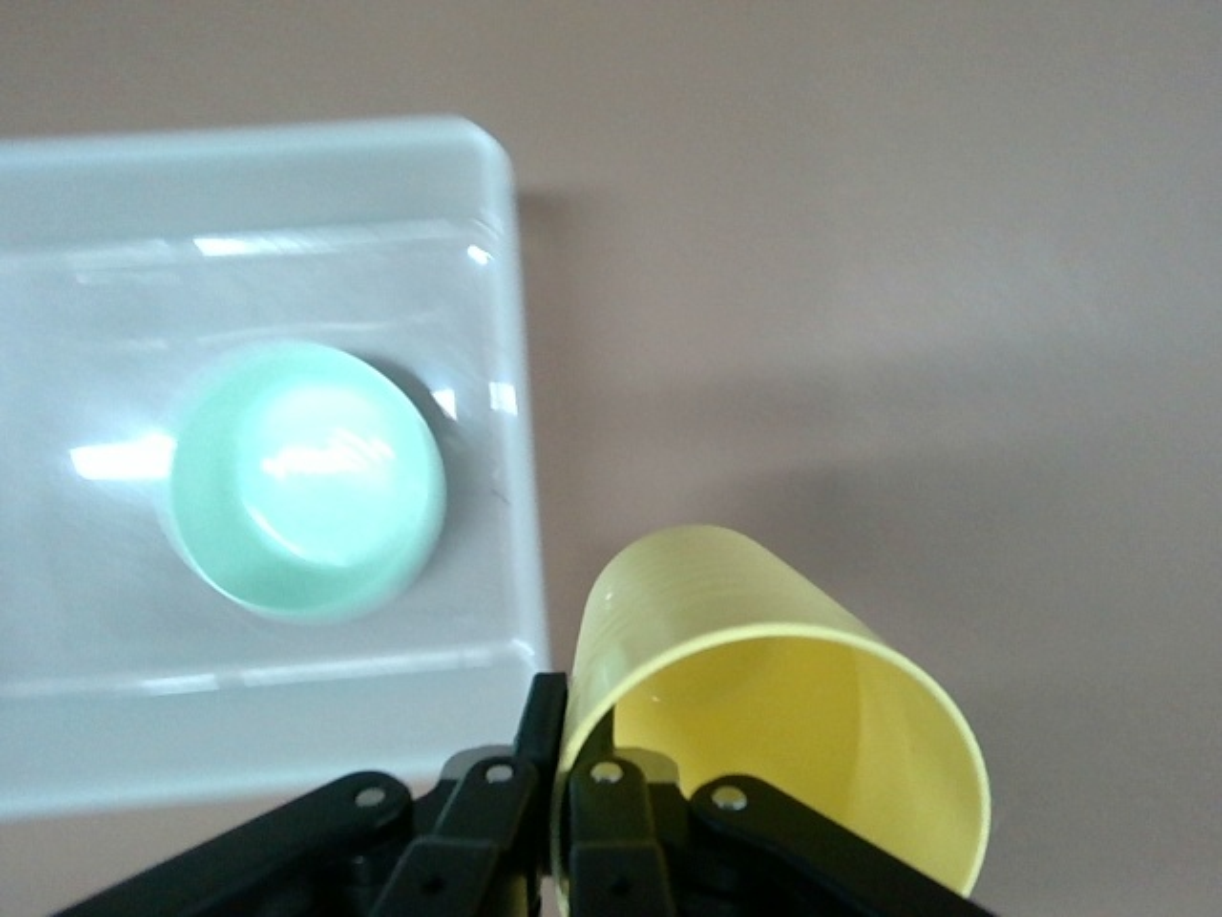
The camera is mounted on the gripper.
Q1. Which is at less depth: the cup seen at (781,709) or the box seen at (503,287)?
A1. The cup

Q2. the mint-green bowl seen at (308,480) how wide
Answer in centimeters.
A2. ~13.0 cm

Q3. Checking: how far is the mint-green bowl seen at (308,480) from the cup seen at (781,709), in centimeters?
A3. ~26.0 cm

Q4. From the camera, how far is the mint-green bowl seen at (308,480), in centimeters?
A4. ~36.0 cm

